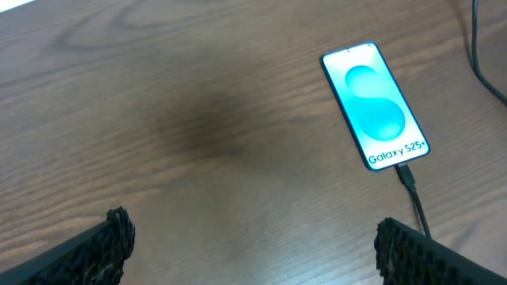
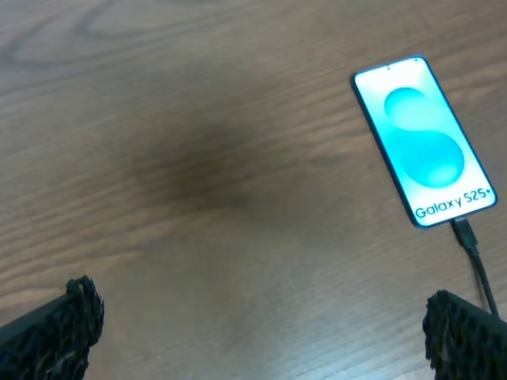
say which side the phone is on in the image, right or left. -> right
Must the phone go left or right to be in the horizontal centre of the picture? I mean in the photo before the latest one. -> left
